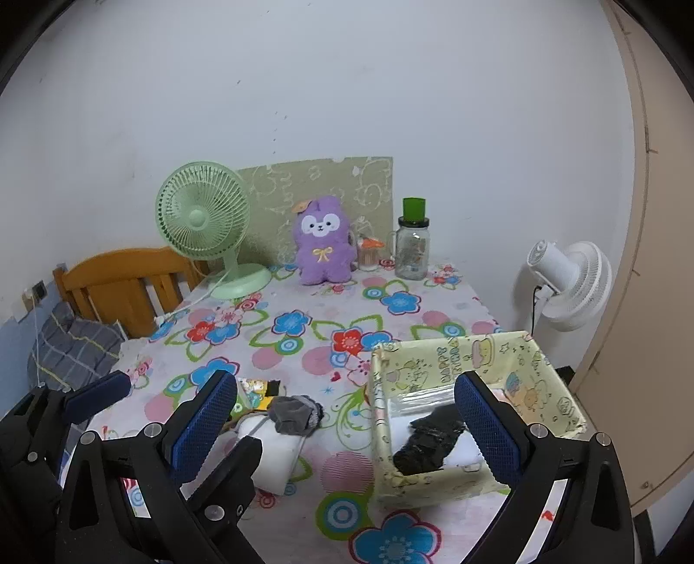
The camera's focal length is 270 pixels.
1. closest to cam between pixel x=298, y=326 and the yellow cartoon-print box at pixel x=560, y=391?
The yellow cartoon-print box at pixel x=560, y=391.
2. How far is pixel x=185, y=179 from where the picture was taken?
About 422 mm.
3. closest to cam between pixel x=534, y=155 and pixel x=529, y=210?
Pixel x=534, y=155.
